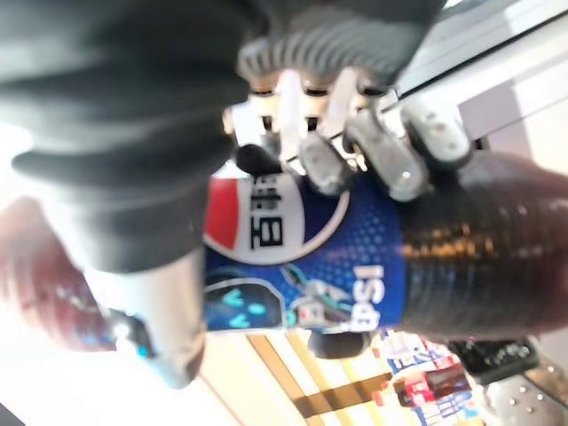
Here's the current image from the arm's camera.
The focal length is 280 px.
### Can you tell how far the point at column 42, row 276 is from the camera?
approximately 3.3 in

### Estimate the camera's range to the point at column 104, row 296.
approximately 2.7 in

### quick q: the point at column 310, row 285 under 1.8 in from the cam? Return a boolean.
false

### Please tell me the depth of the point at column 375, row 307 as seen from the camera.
approximately 3.6 in

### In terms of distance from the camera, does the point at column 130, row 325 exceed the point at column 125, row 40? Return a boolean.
true

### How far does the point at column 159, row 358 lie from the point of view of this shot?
approximately 3.1 in

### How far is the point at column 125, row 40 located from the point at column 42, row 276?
approximately 3.1 in

